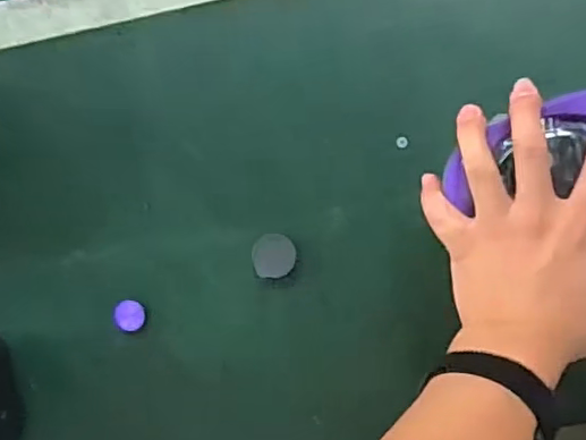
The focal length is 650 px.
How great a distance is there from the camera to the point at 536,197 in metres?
0.401

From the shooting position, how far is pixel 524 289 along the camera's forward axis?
0.387 meters

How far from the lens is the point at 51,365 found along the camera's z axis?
21.96 inches

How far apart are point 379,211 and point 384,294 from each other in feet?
0.236

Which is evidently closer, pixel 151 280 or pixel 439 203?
pixel 439 203

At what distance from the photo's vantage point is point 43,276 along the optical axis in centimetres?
56.7

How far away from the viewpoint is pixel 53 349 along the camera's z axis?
561 mm

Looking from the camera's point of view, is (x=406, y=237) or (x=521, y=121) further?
(x=406, y=237)

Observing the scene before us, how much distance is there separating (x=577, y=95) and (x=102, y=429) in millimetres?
462

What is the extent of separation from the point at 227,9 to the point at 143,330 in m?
0.281

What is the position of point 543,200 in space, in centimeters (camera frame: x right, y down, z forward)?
(15.5, -1.1, 40.0)

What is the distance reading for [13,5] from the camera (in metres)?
0.574

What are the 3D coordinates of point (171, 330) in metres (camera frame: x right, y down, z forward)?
(-0.106, 0.099, 0.570)

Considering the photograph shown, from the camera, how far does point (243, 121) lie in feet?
1.821

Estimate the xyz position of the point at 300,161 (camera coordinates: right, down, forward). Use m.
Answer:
(0.008, -0.048, 0.556)

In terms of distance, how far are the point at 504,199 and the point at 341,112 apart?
189 mm

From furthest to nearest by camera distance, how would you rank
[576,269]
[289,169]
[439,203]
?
[289,169] > [439,203] > [576,269]

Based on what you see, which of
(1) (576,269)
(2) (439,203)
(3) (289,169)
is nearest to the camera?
(1) (576,269)

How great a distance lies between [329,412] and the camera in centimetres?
55.2

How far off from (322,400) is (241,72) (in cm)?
28.8

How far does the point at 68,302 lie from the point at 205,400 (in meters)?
0.147

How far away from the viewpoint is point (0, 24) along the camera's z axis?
1.881 feet

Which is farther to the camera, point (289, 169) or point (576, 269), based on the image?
point (289, 169)
